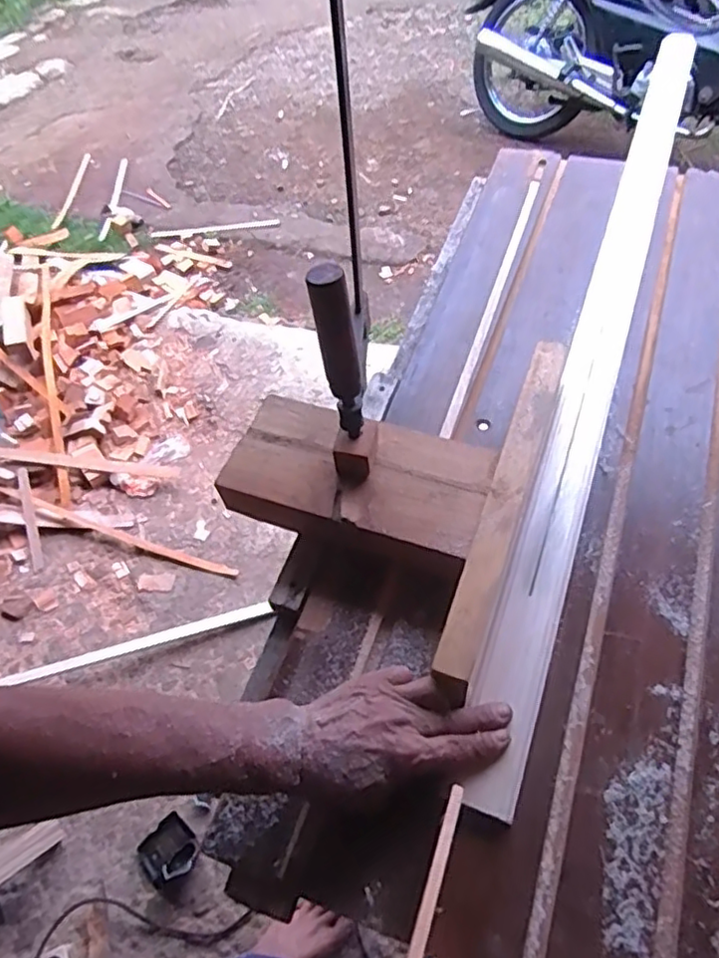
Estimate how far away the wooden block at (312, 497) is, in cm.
61.7
